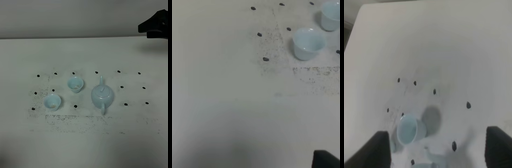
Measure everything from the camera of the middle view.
**Question:** How far forward until the jaws are level with the white cup near (335, 14)?
**Answer:** Only counting the approach direction, the white cup near (335, 14) is forward of the fingertip plane by 38.6 cm.

**Question:** For alignment with the white cup near (335, 14), would you move the gripper left or right?
**Answer:** To line up with the white cup near (335, 14), the gripper must shift right.

